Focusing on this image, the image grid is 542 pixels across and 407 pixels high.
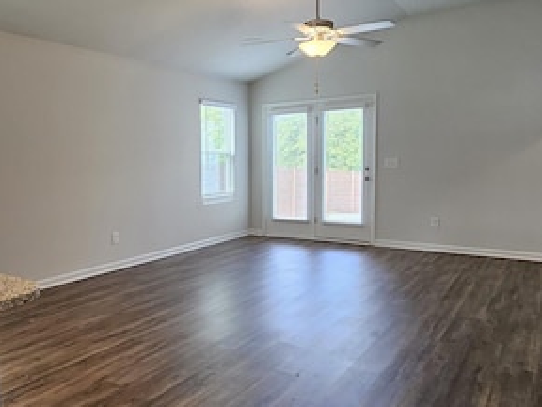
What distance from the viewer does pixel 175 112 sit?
247 inches

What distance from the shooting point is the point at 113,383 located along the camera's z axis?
2708 millimetres

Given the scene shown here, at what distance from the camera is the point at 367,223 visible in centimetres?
699

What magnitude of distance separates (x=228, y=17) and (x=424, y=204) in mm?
3350

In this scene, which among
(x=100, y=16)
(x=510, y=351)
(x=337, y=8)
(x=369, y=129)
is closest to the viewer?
(x=510, y=351)

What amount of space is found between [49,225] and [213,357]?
245cm

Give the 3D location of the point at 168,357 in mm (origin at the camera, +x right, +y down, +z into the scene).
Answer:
(-669, 970, 3114)

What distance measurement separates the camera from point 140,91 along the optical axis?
18.7ft

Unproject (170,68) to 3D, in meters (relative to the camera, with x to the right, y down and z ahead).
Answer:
(-1.30, -1.70, 6.12)

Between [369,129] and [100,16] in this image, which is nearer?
[100,16]

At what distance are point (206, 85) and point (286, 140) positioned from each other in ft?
4.86

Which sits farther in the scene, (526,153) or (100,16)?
(526,153)

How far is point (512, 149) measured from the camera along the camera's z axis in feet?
20.3

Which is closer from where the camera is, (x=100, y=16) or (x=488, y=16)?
(x=100, y=16)

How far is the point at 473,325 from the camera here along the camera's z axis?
4.01 metres

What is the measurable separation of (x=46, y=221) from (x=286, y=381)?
2960mm

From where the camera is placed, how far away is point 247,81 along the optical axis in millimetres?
7641

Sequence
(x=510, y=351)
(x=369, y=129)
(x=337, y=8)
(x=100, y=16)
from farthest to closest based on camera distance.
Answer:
(x=369, y=129), (x=337, y=8), (x=100, y=16), (x=510, y=351)

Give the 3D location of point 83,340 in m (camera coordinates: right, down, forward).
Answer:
(-1.32, 0.95, 3.31)

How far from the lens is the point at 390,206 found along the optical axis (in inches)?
270

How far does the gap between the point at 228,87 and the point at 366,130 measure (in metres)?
2.01

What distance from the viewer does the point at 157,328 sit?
3609 mm

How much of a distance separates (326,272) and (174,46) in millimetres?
3011
